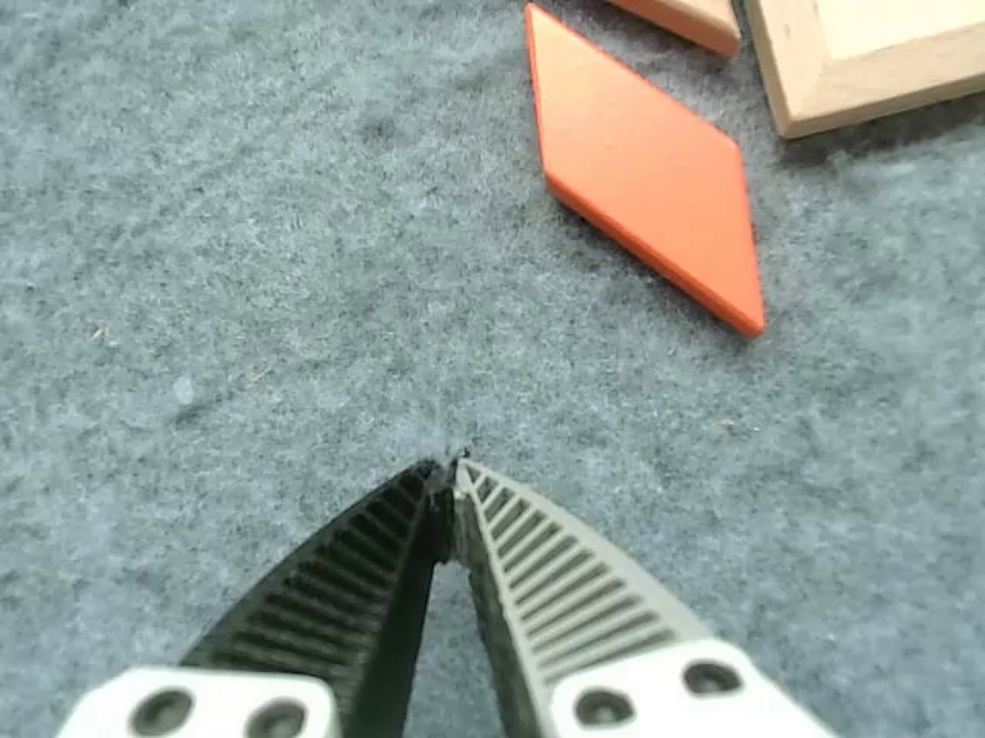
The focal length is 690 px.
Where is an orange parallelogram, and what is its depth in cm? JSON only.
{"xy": [647, 163], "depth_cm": 12.5}
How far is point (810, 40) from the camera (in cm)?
12.2
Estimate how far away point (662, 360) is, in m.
0.13
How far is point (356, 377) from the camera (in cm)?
14.1
